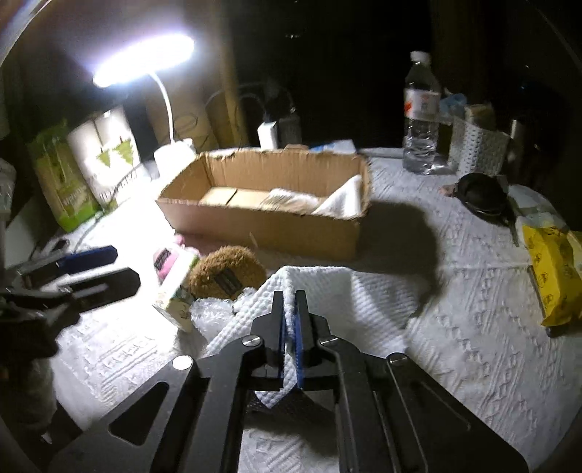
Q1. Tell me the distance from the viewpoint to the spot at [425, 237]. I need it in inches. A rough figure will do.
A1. approximately 9 inches

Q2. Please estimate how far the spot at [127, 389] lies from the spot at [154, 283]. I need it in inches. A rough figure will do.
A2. approximately 5 inches

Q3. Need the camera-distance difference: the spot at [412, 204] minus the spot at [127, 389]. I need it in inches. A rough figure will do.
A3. approximately 6 inches

